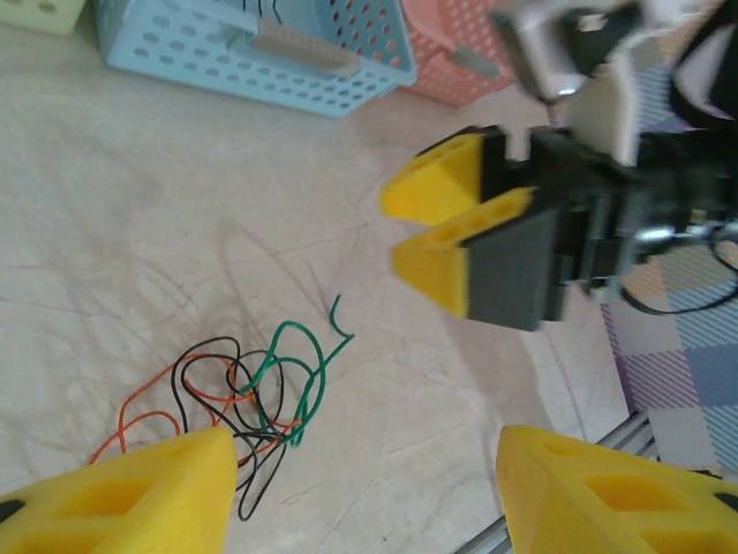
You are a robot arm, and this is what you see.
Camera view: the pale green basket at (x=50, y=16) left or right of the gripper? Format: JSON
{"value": "left"}
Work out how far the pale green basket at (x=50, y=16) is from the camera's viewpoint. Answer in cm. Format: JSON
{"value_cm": 23.9}
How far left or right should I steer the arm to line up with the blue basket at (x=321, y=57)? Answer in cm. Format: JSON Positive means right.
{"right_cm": -2.6}
